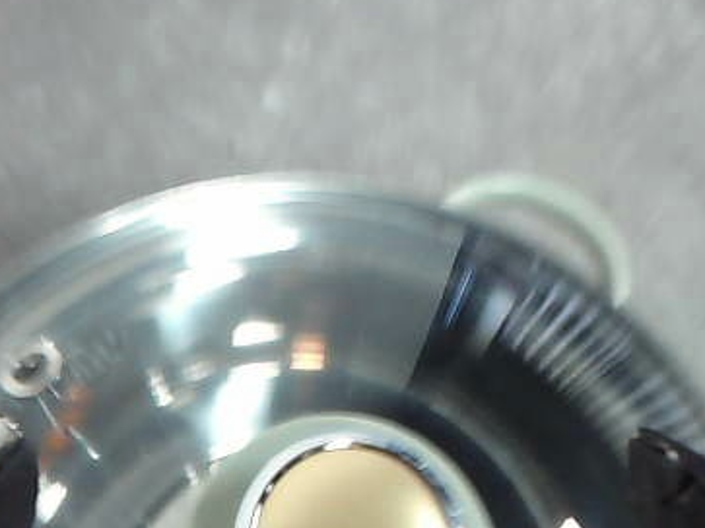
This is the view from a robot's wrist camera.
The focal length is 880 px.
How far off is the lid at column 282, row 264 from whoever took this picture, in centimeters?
About 27.9 centimeters.
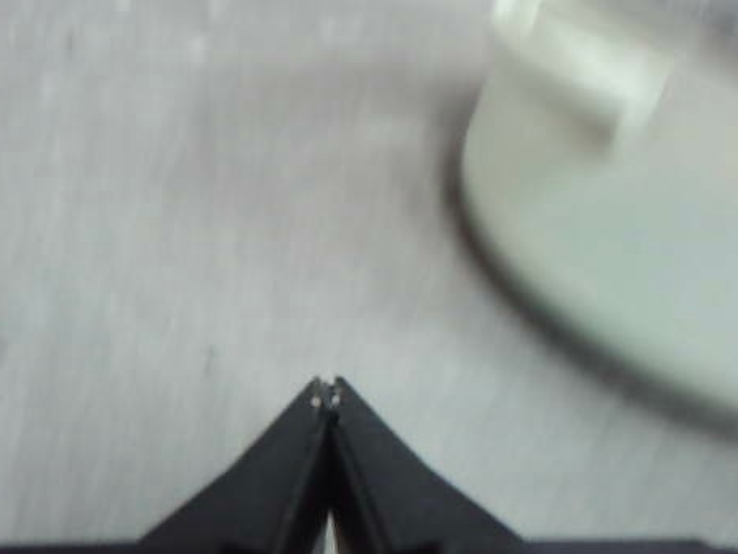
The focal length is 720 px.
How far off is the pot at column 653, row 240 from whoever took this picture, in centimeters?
About 25.8 centimeters.
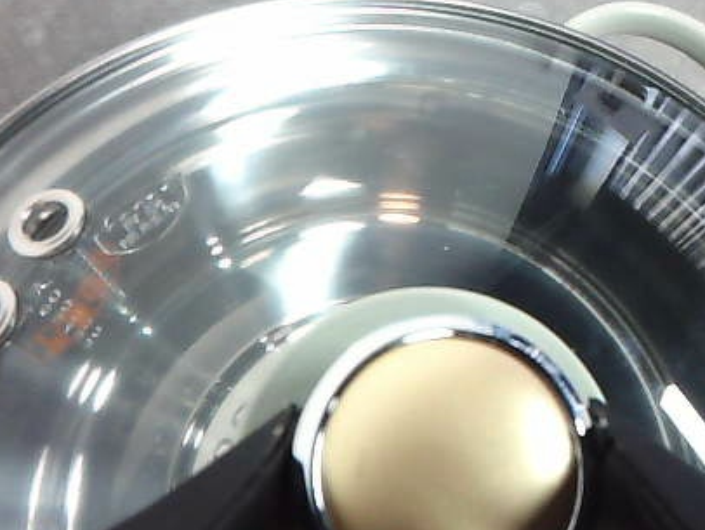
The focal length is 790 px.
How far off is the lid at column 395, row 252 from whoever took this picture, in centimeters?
About 23.8 centimeters.
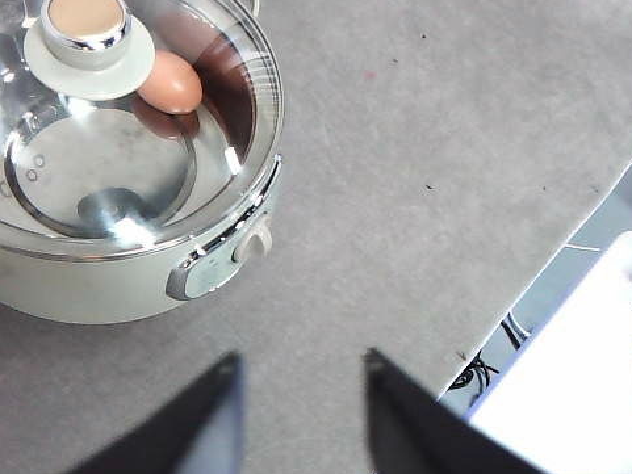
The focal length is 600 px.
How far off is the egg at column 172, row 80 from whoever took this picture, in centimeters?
About 45.1 centimeters.
